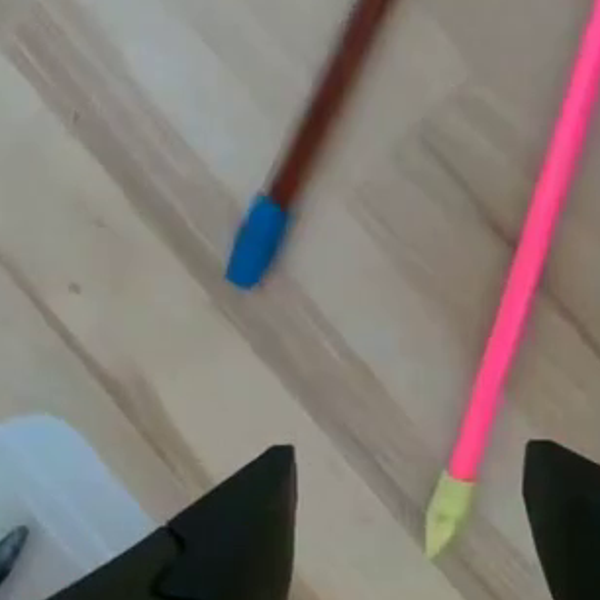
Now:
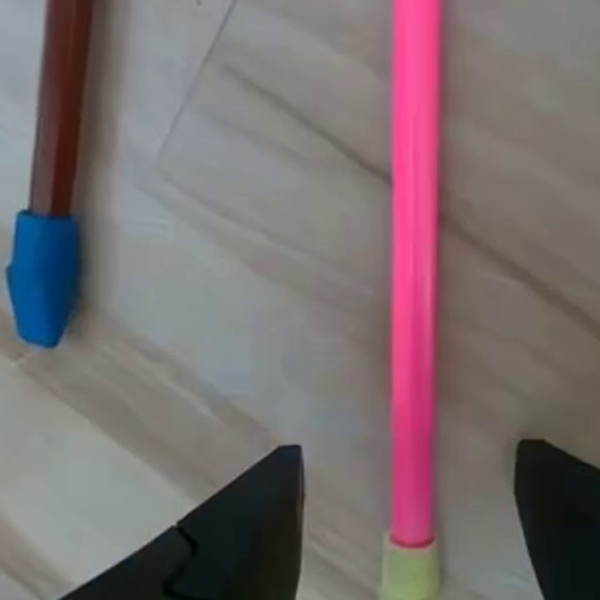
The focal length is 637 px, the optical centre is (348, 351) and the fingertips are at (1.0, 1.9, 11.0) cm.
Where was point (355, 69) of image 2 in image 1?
[506, 168]
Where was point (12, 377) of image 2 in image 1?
[201, 301]
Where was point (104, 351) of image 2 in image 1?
[277, 301]
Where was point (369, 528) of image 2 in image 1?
[430, 460]
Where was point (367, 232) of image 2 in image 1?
[484, 271]
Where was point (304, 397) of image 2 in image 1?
[411, 365]
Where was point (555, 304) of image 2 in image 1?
[593, 351]
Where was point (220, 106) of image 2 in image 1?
[411, 164]
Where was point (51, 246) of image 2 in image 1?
[273, 222]
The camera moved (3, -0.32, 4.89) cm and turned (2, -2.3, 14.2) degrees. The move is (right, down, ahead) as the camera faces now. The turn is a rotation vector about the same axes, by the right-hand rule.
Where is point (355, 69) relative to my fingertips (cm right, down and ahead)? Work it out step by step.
Same point in image 1: (506, 168)
Lens distortion: small
With the camera's turn undone = (506, 168) rotated by (-2, 2.3, -14.2) degrees = (484, 154)
Parallax in x = 484 − 355 = 129 px
Pixels from centre = 484 − 348 = 136 px
Depth = (focal length × move right − pixels from centre × move ahead) ÷ parallax = (637 × 3 − 136 × 4.89) ÷ 129 = (1911 − 665.04) ÷ 129 = 1245.96 ÷ 129 = 9.7 cm
Right of the camera = (x − centre x) × depth ÷ focal length = (355 − 348) × 9.7 ÷ 637 = 0.1 cm
Down from the camera = (y − centre y) × depth ÷ focal length = (69 − 351) × 9.7 ÷ 637 = -4.3 cm
Offset = (right, down, depth) − fingertips = (0.1, -4.3, 9.7) − (1.0, 1.9, 11.0) = (-0.9, -6.2, -1.3) cm
Between the fingers? no
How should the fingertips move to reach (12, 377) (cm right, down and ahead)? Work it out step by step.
Same point in image 1: (201, 301)
Lens distortion: small
With the camera's turn undone = (201, 301) rotated by (-2, 2.3, -14.2) degrees = (223, 357)
Parallax in x = 223 − 12 = 211 px
Pixels from centre = 223 − 348 = -125 px
Depth = (focal length × move right − pixels from centre × move ahead) ÷ parallax = (637 × 3 − (-125) × 4.89) ÷ 211 = (1911 − (-611.25)) ÷ 211 = 2522.25 ÷ 211 = 12.0 cm
Right of the camera = (x − centre x) × depth ÷ focal length = (12 − 348) × 12.0 ÷ 637 = -6.3 cm
Down from the camera = (y − centre y) × depth ÷ focal length = (377 − 351) × 12.0 ÷ 637 = 0.5 cm
Offset = (right, down, depth) − fingertips = (-6.3, 0.5, 12.0) − (1.0, 1.9, 11.0) = (-7.3, -1.4, 1.0) cm
Between the fingers? no
